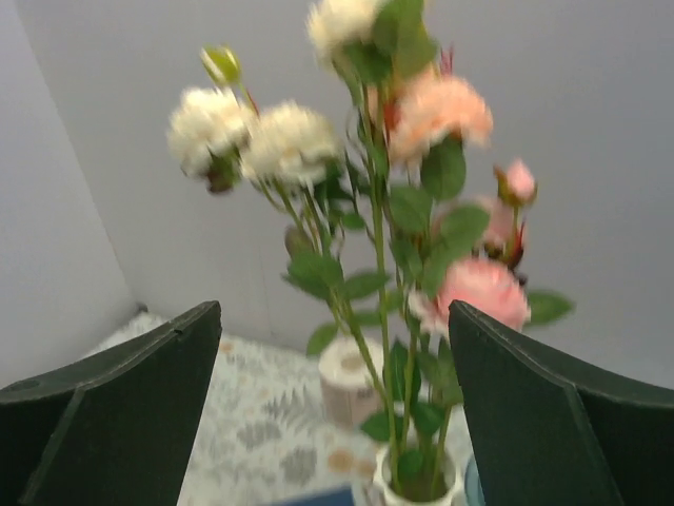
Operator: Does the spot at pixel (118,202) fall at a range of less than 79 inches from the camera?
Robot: Yes.
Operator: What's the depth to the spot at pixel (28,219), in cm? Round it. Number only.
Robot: 78
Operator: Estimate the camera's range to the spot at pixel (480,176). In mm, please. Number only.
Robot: 542
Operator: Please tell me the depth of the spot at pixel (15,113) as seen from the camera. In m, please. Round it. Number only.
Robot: 0.74
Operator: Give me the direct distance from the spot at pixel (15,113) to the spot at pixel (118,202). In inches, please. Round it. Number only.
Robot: 9
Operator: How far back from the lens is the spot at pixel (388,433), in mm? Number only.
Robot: 335
